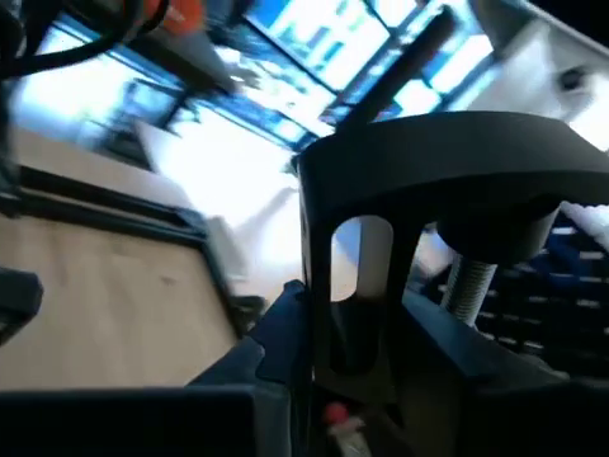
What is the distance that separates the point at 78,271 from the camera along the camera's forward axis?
1.663 ft

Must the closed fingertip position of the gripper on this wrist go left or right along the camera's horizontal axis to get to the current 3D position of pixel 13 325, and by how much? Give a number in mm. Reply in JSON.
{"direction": "left", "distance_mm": 141}

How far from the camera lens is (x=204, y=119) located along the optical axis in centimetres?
313.3

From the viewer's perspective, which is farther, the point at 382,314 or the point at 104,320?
the point at 104,320

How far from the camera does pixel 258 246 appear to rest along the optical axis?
3.246 feet

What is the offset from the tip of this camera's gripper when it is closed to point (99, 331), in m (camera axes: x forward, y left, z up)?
(0.357, 0.245, -0.098)

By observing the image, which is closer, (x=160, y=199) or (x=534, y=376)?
(x=534, y=376)

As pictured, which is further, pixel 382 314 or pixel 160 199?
pixel 160 199

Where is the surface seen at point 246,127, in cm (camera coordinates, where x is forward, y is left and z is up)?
(348.4, 48.5, 85.2)

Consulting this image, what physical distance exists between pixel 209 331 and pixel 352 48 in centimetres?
359.3

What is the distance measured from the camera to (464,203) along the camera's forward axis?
0.233 feet

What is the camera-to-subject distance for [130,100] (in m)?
2.775

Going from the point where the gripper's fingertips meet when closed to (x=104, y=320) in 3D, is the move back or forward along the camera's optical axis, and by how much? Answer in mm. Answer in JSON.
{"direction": "forward", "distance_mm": 374}

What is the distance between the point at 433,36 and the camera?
69.76 inches

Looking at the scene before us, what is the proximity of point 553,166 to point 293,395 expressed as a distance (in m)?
0.057

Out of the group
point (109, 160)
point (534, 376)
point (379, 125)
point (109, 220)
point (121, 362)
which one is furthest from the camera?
point (109, 160)

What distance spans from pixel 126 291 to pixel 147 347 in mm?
84

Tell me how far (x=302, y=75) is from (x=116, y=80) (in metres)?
1.585

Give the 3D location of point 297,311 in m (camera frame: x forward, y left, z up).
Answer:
(0.086, 0.001, -0.017)

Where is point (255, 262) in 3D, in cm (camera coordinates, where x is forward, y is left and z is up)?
(91.7, 10.8, -7.5)

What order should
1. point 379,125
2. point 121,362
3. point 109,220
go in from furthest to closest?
point 109,220 > point 121,362 > point 379,125

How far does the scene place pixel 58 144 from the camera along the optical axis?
25.85 inches

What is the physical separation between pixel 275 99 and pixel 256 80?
0.150m

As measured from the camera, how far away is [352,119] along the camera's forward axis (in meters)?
1.929

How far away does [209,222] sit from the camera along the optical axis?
77.5cm

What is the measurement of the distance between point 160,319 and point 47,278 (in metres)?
0.140

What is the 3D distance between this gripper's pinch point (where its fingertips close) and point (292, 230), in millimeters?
1133
